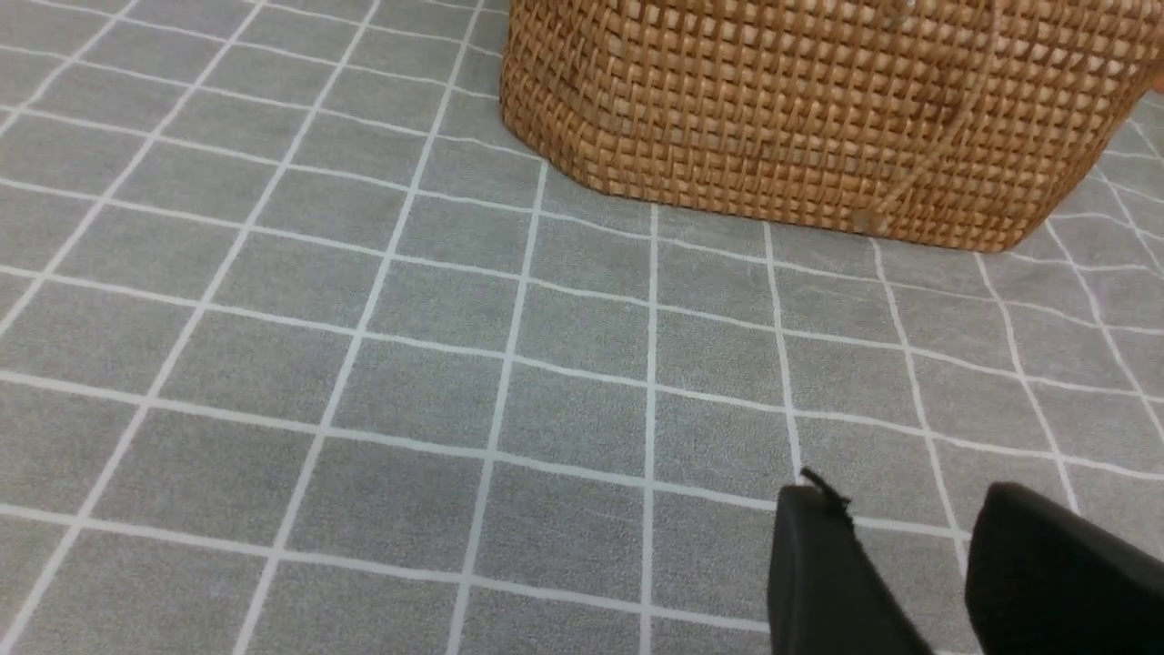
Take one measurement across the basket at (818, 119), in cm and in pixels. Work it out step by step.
True span ≈ 24.3 cm
Edges: (506, 126), (1119, 126)
Span in pixels = 1119 − 506 = 613 px
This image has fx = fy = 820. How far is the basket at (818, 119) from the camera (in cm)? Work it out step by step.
Depth = focal length × true span ÷ span in pixels = 820 × 24.3 ÷ 613 = 32.5 cm
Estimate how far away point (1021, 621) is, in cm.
10.6
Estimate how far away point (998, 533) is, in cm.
11.1
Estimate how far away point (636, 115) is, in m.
0.310
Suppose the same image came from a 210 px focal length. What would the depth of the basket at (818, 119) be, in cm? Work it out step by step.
Depth = focal length × true span ÷ span in pixels = 210 × 24.3 ÷ 613 = 8.3 cm
